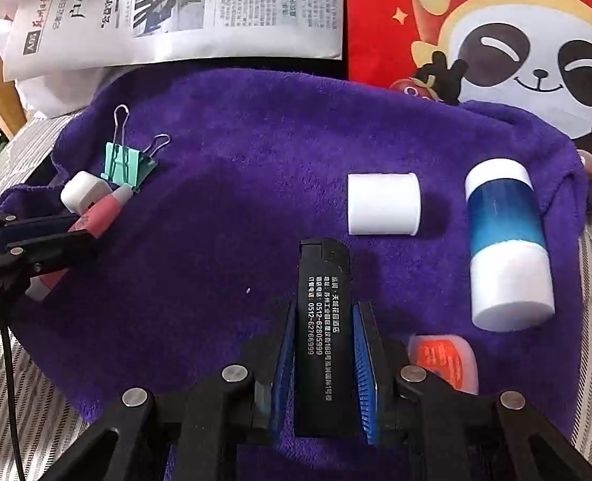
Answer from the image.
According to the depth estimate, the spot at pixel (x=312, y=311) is 117 mm from the camera.
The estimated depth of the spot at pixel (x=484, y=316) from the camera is 109 mm.
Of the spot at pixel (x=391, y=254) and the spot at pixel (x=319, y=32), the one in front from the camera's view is the spot at pixel (x=391, y=254).
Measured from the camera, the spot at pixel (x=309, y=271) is 126 mm away.
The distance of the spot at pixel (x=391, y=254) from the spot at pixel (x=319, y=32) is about 139 mm.
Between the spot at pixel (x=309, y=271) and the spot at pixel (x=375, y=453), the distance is 77 mm.
